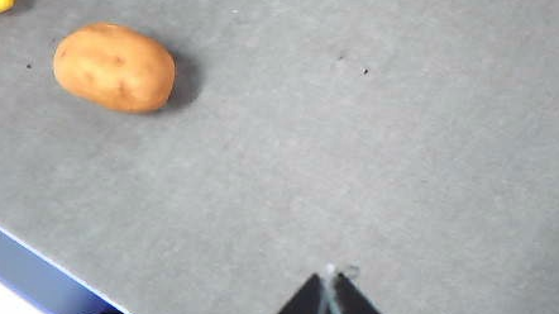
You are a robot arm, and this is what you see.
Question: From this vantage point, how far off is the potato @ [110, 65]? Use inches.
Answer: That's 16.2 inches.

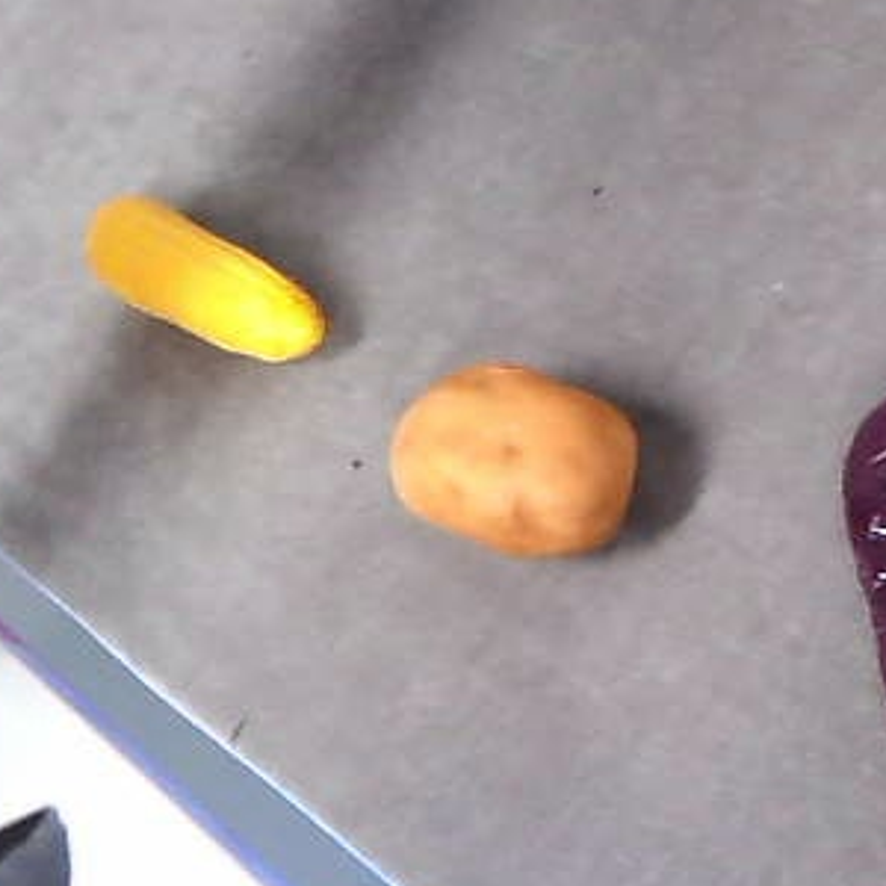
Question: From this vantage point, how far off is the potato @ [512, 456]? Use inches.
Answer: That's 16.8 inches.

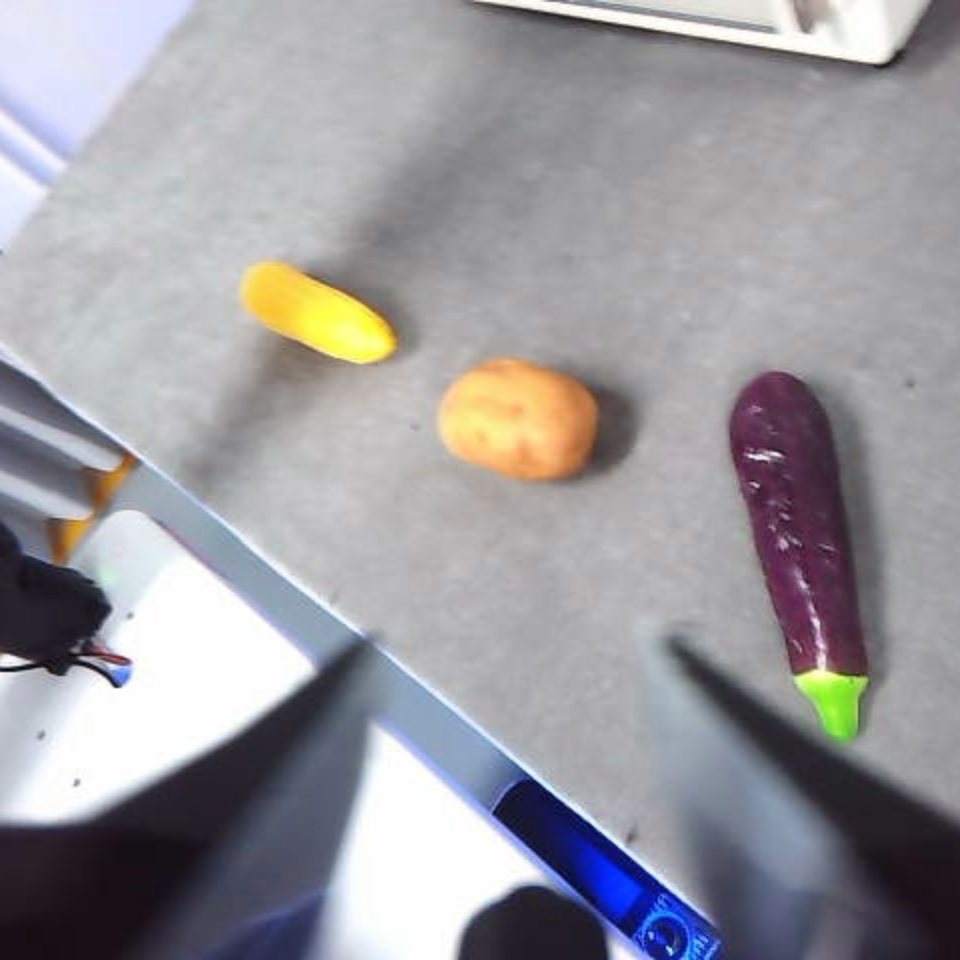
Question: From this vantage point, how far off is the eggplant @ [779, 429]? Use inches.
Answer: That's 16.2 inches.

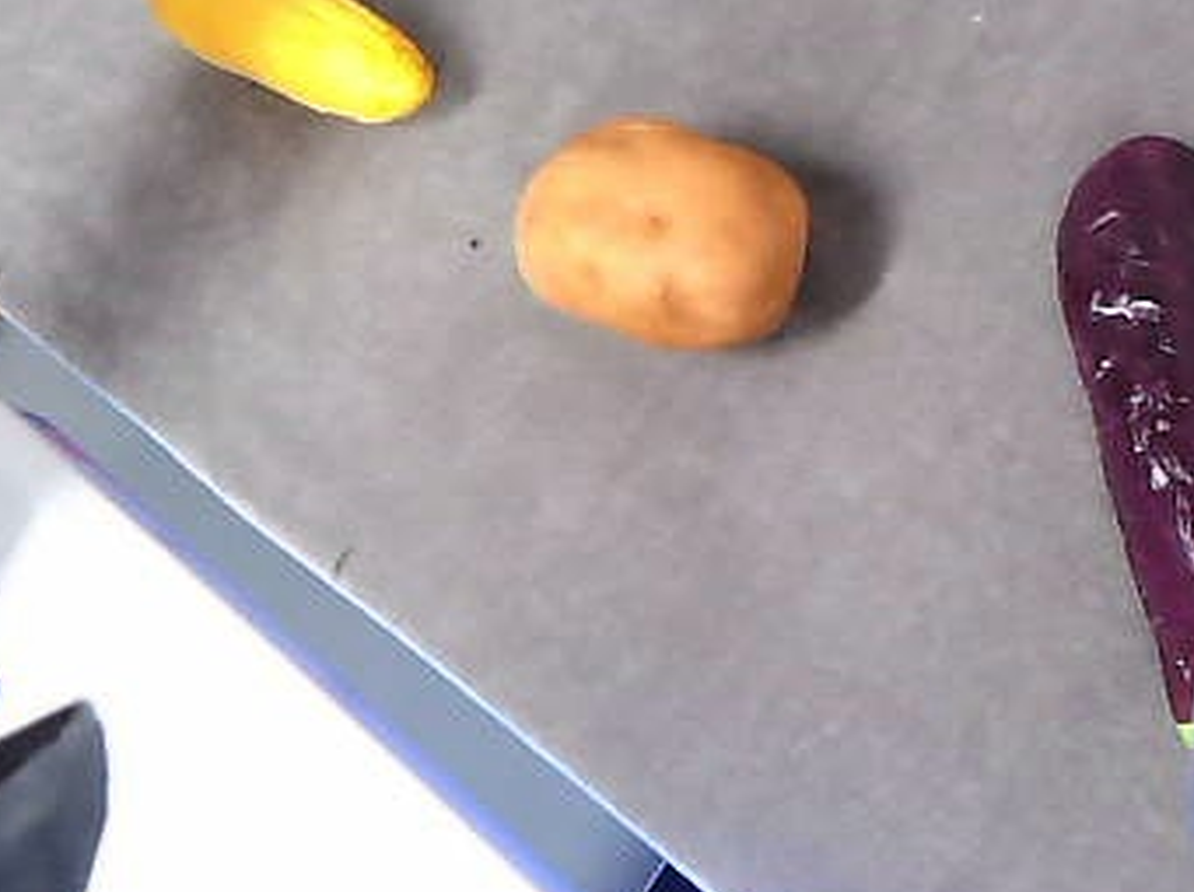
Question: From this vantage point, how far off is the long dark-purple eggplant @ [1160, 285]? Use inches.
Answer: That's 14.6 inches.

